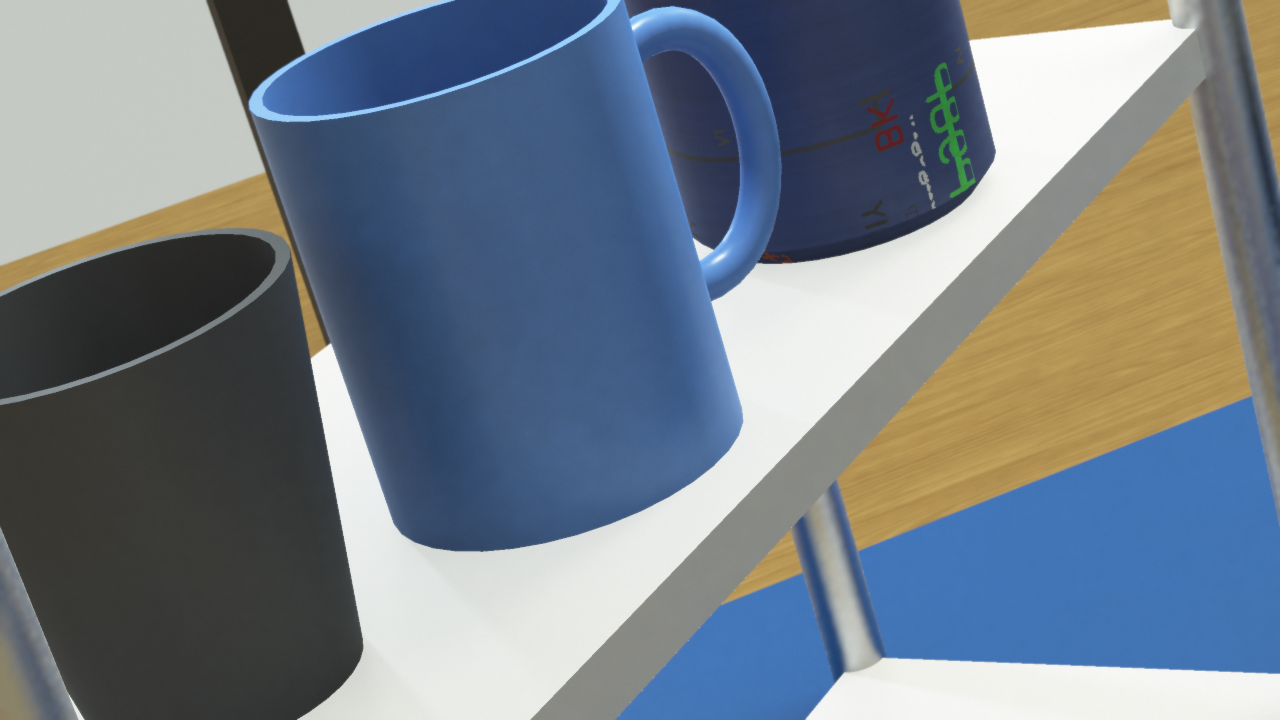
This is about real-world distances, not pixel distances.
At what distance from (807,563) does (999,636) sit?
0.288 ft

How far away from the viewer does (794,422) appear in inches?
23.74

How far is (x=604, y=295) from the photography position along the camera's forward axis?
1.860 ft

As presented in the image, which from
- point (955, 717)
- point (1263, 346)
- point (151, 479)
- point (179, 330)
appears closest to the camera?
point (151, 479)

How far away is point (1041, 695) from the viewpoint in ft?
3.00

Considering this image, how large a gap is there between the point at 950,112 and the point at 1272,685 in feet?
0.94

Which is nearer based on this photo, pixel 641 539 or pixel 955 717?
pixel 641 539

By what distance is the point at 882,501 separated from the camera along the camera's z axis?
315.0 centimetres

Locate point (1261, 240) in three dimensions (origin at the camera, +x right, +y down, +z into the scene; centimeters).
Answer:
(18.6, -3.6, 80.7)

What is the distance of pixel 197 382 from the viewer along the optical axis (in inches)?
19.69

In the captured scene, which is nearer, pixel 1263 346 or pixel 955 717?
pixel 1263 346

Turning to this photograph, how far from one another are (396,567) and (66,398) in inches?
4.66

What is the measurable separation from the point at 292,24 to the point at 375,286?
333.5 cm

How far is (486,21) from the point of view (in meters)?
0.62

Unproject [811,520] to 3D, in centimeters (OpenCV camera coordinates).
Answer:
(6.0, 5.6, 94.4)

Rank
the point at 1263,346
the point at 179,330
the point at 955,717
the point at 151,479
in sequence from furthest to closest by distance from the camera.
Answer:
1. the point at 955,717
2. the point at 1263,346
3. the point at 179,330
4. the point at 151,479

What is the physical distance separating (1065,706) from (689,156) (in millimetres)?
298

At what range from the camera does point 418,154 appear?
548mm

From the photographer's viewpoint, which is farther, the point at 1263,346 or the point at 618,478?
the point at 1263,346

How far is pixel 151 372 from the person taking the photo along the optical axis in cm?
49.4

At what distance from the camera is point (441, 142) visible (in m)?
0.55

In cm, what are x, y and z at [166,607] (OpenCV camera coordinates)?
(-9.1, 4.7, 51.5)

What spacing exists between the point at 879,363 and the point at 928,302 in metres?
0.03
